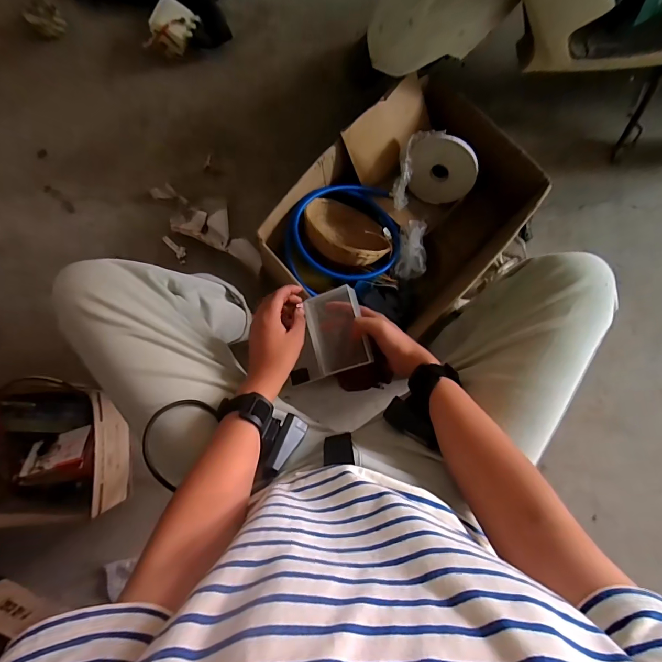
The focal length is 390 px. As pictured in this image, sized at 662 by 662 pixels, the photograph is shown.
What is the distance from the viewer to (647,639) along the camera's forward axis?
0.22 m

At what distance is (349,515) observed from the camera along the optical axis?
30.7cm

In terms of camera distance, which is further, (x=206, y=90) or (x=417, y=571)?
(x=206, y=90)

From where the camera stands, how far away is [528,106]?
974 millimetres

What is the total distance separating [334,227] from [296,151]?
240 mm

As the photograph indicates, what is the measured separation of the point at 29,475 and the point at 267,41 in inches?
47.23

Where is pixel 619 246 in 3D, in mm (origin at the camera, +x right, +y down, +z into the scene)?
(749, -219, 1008)

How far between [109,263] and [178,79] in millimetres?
770

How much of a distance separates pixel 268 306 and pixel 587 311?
1.275ft

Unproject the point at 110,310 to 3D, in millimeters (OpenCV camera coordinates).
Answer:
(-257, -24, 453)

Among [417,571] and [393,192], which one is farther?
[393,192]

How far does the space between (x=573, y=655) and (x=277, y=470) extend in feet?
0.94

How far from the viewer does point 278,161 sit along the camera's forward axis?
98.4cm

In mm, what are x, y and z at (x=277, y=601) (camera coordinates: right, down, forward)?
(-28, 141, 203)

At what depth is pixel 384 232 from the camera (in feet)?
2.79

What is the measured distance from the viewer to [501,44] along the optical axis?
3.117 feet

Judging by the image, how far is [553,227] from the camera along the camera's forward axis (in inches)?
40.05

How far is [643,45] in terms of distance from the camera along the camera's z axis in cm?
77.7

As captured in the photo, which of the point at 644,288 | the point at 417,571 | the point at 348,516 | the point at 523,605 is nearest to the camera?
the point at 523,605

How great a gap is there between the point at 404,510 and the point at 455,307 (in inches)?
22.26

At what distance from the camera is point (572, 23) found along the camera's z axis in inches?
26.61

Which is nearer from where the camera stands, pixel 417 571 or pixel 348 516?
pixel 417 571

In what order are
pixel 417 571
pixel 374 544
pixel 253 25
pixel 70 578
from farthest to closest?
pixel 253 25 > pixel 70 578 > pixel 374 544 > pixel 417 571
